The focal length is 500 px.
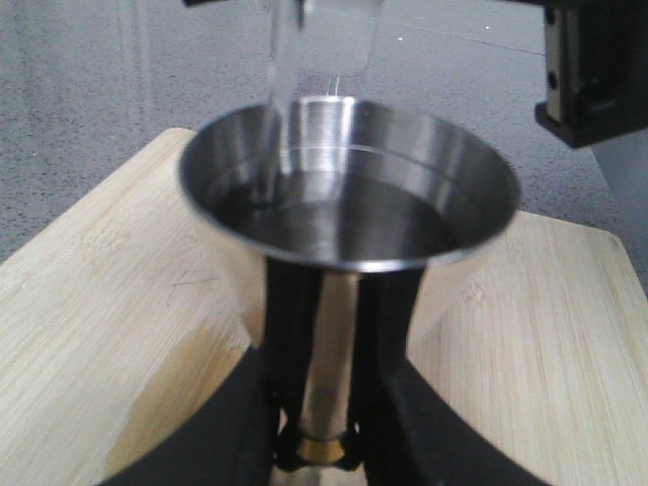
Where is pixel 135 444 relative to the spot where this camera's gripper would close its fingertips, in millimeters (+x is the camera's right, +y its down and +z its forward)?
(-56, 33, 33)

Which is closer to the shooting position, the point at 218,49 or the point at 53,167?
the point at 53,167

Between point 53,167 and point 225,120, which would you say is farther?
point 53,167

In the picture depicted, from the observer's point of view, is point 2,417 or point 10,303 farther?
point 10,303

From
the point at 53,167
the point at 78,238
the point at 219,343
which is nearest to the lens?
the point at 219,343

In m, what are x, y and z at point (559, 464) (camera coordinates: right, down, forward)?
(0.077, 0.079, 0.166)

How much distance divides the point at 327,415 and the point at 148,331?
0.12 m

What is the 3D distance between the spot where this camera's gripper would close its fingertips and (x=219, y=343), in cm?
7.9

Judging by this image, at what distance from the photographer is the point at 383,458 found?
0.298 ft

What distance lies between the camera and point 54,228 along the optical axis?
222 millimetres

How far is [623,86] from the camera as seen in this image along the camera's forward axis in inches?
4.23

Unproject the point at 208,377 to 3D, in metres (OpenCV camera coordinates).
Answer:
(-0.040, 0.053, 0.172)

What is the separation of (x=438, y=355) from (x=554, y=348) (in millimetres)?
52

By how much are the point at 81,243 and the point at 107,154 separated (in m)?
0.11

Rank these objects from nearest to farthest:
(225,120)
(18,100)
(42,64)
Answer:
(225,120)
(18,100)
(42,64)

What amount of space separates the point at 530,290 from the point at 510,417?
77 mm

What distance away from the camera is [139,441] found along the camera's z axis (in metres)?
0.15

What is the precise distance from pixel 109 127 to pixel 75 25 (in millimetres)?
221

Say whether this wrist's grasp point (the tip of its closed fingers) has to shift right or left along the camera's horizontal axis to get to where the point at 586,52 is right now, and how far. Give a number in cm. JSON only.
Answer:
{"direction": "right", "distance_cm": 5.6}

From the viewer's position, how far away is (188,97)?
398 millimetres

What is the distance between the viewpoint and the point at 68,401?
0.16 meters

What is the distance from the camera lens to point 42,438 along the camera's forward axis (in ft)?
0.48

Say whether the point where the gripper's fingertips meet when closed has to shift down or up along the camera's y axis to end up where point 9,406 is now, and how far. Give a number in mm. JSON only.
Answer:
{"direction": "down", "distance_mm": 23}

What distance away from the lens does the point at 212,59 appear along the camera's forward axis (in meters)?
0.47

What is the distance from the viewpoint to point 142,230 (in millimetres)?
229

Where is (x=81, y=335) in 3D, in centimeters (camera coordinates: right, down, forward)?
(-8.6, 4.0, 17.8)

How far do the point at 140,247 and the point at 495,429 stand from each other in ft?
0.52
